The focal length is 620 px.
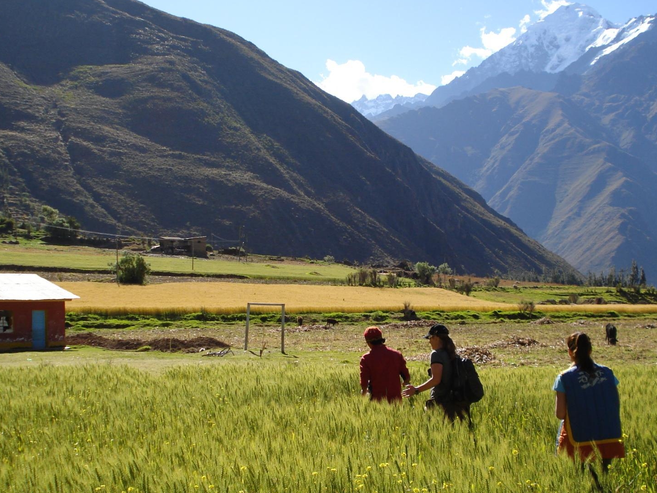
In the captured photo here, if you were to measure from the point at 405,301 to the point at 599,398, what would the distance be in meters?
51.3

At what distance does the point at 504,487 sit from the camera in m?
4.27

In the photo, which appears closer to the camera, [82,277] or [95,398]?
[95,398]

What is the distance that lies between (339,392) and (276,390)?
3.79 feet

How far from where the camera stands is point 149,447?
20.3ft

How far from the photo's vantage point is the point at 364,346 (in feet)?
95.0

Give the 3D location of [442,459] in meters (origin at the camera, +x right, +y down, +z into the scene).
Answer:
(0.95, 1.78, 5.10)

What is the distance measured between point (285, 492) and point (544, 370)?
12609 millimetres

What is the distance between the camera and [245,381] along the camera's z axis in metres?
12.3

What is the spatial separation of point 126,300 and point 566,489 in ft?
151

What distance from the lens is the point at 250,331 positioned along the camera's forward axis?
37.7 m

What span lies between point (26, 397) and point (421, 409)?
705cm

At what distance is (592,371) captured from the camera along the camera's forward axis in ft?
18.1

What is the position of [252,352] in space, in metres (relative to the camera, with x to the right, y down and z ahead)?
(-3.11, 4.36, 25.14)

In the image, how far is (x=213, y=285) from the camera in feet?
204

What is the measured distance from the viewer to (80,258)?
79656 mm

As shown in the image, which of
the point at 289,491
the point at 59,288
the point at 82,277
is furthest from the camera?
the point at 82,277

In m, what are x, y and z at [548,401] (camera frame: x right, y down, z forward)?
(3.43, 2.42, 9.58)

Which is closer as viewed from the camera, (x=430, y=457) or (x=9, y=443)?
(x=430, y=457)

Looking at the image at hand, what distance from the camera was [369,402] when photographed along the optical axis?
8.21m

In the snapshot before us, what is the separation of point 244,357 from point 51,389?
10735mm

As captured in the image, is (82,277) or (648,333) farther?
(82,277)

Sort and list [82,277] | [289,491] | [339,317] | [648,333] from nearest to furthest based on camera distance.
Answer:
1. [289,491]
2. [648,333]
3. [339,317]
4. [82,277]
